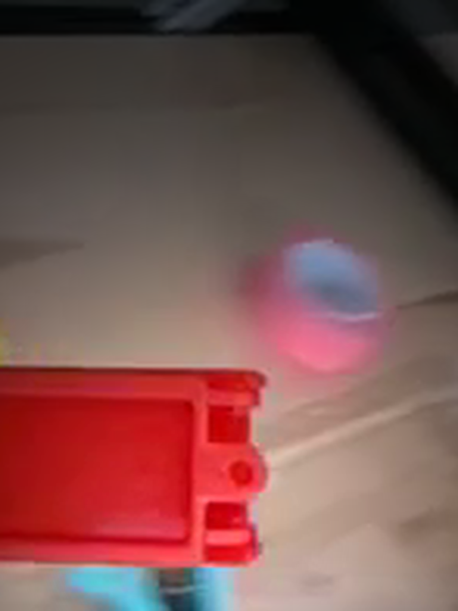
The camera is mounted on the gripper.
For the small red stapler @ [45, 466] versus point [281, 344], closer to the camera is the small red stapler @ [45, 466].
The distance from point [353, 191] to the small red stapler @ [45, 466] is 44.6 centimetres.
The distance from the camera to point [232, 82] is 53.0 centimetres.
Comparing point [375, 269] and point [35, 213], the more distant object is point [375, 269].
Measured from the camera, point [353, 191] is 52.1 centimetres away.
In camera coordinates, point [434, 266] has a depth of 51.3 centimetres.
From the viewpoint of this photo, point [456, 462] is 42.5 centimetres away.
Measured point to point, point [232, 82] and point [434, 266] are 13.9 centimetres apart.
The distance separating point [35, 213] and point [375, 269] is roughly 17.1 centimetres.
